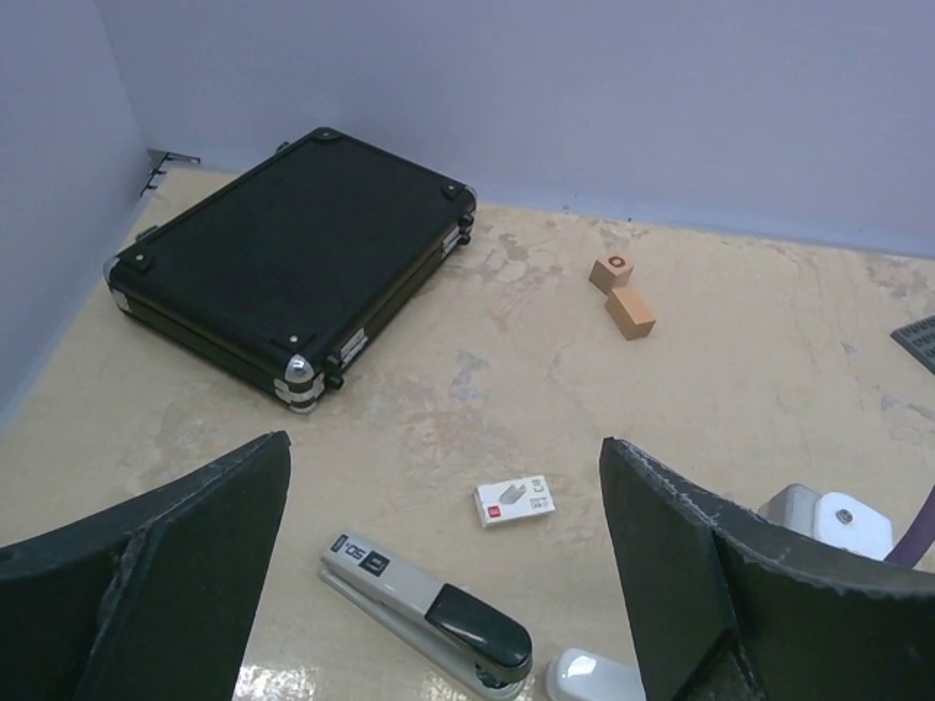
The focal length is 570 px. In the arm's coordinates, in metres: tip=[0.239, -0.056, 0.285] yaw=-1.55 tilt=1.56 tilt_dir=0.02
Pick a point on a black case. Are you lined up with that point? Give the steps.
Black case: pixel (294, 249)
Spot straight below the gripper: (407, 679)
Gap right in the picture: about -0.125 m
Gap up in the picture: about 0.319 m
Picture right, in the arm's axes = (cos(yaw), sin(yaw)) = (cos(-1.55), sin(-1.55)) = (0.021, -1.000)
Picture up, in the arm's axes = (-sin(yaw), cos(yaw)) = (1.000, 0.021)
Move = gap right * picture right + gap up * picture up = -0.125 * (0.021, -1.000) + 0.319 * (1.000, 0.021) = (0.316, 0.132) m
Target = tip + move = (0.239, -0.056) + (0.316, 0.132) = (0.555, 0.076) m
Distance to move = sqrt(0.316^2 + 0.132^2) = 0.342 m
Lined up (within 0.02 m)? 0.342 >= 0.02, so no
